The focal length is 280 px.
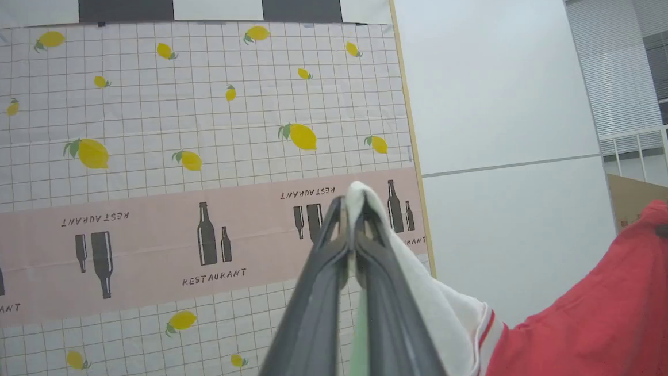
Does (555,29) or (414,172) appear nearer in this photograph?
(414,172)

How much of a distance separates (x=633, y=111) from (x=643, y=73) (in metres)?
0.320

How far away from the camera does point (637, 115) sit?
223.9 centimetres

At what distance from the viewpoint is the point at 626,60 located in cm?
211.1

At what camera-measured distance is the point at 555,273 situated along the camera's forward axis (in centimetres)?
127.3

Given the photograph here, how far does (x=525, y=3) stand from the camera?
1.288 m

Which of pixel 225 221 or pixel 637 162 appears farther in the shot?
pixel 637 162

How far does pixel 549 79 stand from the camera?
1.363 m

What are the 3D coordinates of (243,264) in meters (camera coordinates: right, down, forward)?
(-0.266, 0.225, 0.829)

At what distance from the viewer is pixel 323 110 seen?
36.01 inches

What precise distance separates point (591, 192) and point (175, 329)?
1891 millimetres

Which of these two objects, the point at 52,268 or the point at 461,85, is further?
the point at 461,85

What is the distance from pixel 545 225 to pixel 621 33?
6.816 feet

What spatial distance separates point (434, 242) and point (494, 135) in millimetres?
580

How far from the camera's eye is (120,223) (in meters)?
0.769

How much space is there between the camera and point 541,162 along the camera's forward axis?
51.67 inches

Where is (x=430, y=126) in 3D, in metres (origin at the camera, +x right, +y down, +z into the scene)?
(0.419, -0.267, 1.195)

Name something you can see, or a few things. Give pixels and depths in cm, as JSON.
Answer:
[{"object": "standing screen", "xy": [175, 159], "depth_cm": 80.8}, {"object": "white wall", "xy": [508, 131], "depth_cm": 128.4}, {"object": "cardboard box", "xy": [634, 198], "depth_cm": 214.5}]
